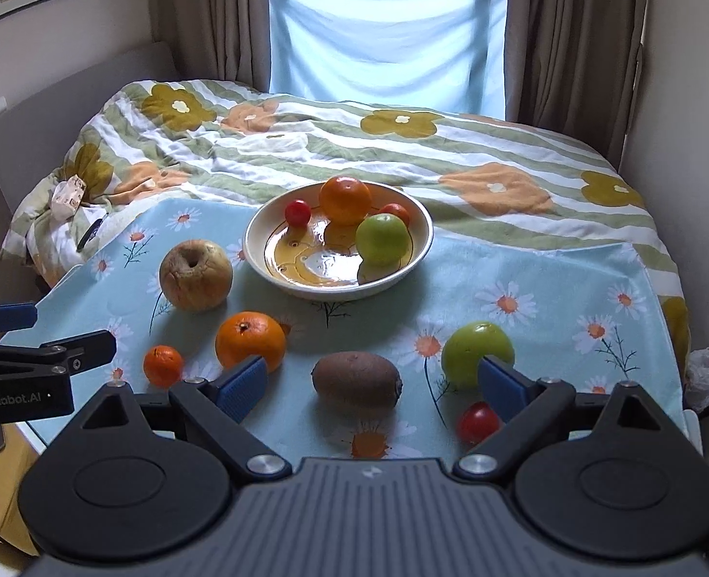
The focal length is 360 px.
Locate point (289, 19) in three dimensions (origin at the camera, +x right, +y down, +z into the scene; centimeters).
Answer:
(-32.4, -125.9, 133.5)

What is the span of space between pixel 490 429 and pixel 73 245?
1042 mm

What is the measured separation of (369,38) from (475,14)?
1.596 ft

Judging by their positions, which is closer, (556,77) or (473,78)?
(556,77)

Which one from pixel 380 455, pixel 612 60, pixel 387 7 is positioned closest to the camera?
pixel 380 455

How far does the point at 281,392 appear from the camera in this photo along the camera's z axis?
27.8 cm

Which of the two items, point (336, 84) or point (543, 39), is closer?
point (543, 39)

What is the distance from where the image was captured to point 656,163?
0.84 meters

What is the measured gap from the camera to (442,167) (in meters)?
0.91

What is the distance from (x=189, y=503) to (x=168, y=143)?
1310 millimetres

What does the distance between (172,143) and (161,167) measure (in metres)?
0.12

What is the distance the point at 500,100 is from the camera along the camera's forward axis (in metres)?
1.37

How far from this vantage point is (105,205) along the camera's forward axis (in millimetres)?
881

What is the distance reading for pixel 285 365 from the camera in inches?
11.66

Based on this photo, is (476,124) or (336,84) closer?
(476,124)

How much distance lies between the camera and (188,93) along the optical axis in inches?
48.57

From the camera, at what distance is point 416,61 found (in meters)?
1.35

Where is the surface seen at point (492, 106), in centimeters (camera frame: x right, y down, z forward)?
(61.8, -82.1, 140.1)

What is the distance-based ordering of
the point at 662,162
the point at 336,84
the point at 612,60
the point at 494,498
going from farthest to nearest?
1. the point at 336,84
2. the point at 612,60
3. the point at 662,162
4. the point at 494,498

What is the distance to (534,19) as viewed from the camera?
971mm

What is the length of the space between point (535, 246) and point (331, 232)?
0.47m

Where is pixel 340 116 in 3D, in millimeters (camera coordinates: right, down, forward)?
(-52, -592, 1146)

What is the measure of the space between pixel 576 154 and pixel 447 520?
1.30 metres
